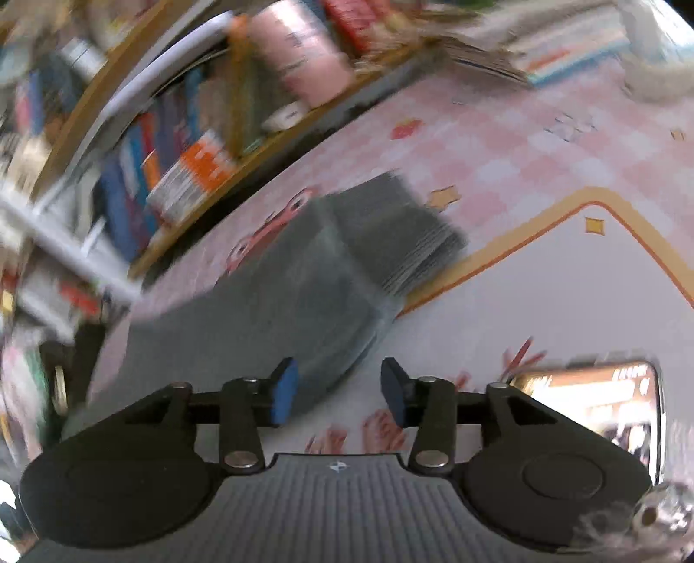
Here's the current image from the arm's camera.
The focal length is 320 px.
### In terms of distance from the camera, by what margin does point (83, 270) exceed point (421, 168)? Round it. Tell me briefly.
Point (83, 270) sits 0.27 m further back.

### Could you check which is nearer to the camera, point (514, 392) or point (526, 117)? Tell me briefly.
Point (514, 392) is closer.

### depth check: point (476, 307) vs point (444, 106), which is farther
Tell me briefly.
Farther: point (444, 106)

